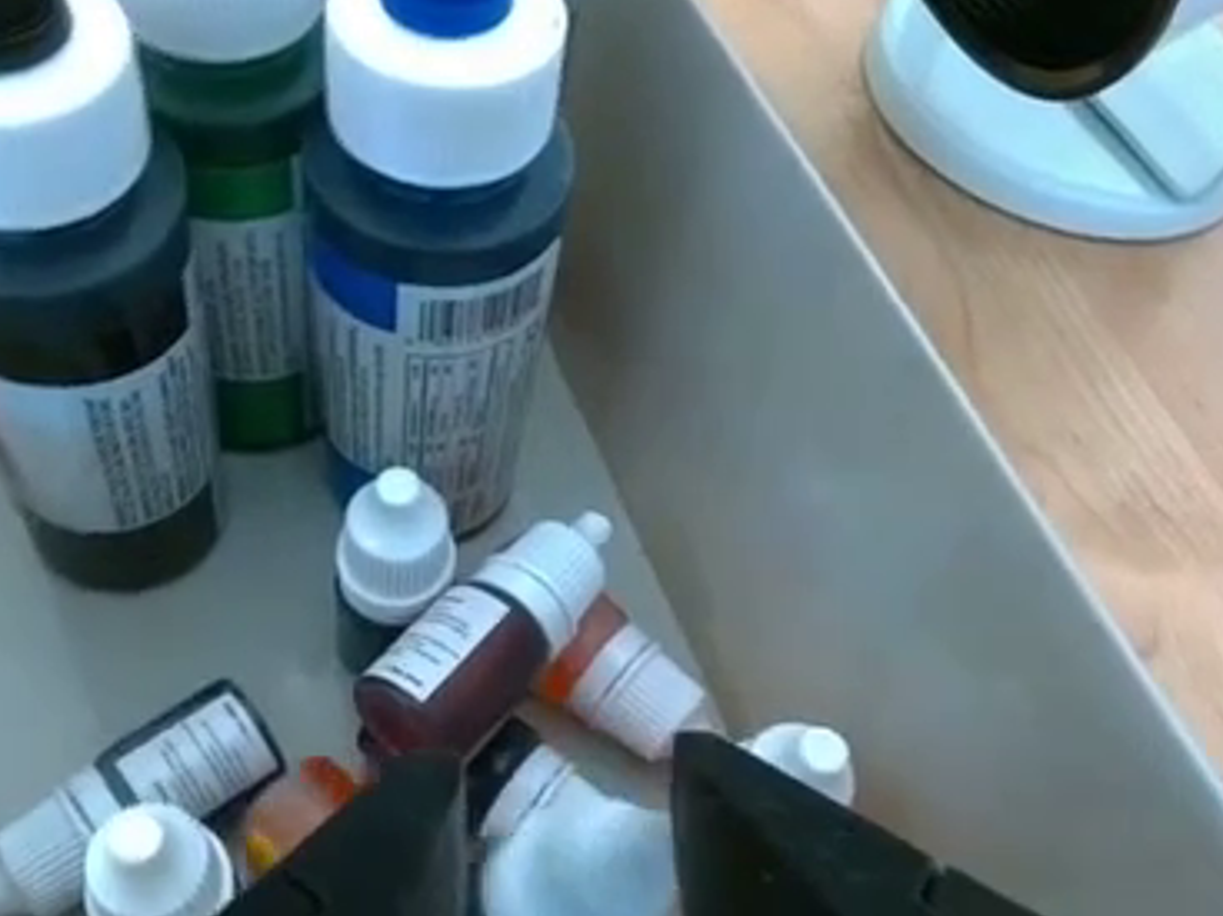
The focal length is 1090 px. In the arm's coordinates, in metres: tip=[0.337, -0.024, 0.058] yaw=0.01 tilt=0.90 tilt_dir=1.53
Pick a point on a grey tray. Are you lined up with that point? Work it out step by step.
Grey tray: pixel (1031, 617)
Going straight down, the gripper lands at: (551, 839)
Offset right in the picture ≈ 0.050 m
Offset up in the picture ≈ 0.017 m
Picture right, in the arm's axes = (cos(yaw), sin(yaw)) = (cos(0.01), sin(0.01)) = (1.000, 0.010)
Picture up, in the arm's axes = (-sin(yaw), cos(yaw)) = (-0.010, 1.000)
Move = offset right × picture right + offset up × picture up = 0.050 × (1.000, 0.010) + 0.017 × (-0.010, 1.000) = (0.050, 0.018) m
Target = tip + move = (0.337, -0.024) + (0.050, 0.018) = (0.387, -0.006) m
Distance to move = √(0.050² + 0.018²) = 0.053 m
Lined up (within 0.02 m)? 0.053 ≥ 0.02, so no
